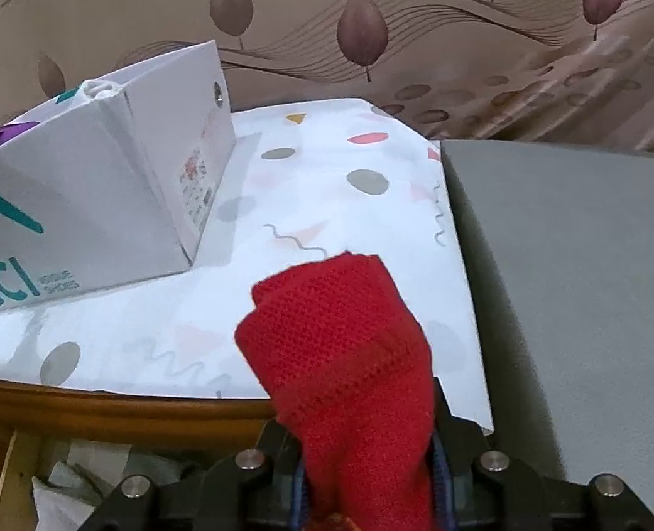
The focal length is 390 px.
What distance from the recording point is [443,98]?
1.425ft

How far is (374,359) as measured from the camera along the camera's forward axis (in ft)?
0.281

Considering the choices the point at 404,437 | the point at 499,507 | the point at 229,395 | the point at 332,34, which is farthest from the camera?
the point at 332,34

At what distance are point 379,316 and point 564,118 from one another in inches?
17.11

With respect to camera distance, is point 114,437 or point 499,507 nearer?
point 499,507

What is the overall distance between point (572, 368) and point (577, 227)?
14.2 cm

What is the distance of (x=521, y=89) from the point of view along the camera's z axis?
14.67 inches

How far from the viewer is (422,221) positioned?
0.258 metres

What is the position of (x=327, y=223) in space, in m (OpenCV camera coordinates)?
(0.000, -0.026, 0.237)

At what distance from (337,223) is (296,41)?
0.293 m

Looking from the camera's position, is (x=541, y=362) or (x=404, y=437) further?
(x=541, y=362)

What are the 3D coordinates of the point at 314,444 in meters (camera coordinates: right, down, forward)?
(-0.004, 0.041, 0.081)

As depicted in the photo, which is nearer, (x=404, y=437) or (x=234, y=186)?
(x=404, y=437)

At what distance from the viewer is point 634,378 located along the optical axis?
15.2 centimetres

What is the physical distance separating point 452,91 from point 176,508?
0.482 meters

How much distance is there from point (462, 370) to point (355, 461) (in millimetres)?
116

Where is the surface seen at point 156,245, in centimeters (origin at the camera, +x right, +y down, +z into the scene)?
(-9.9, -1.2, 20.9)

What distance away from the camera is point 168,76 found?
8.28 inches

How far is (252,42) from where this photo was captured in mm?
405

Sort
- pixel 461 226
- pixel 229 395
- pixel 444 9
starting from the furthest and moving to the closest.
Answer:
pixel 444 9
pixel 461 226
pixel 229 395

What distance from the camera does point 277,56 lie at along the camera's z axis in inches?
16.50

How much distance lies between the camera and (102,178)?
17.7 centimetres

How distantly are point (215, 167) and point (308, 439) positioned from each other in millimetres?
269
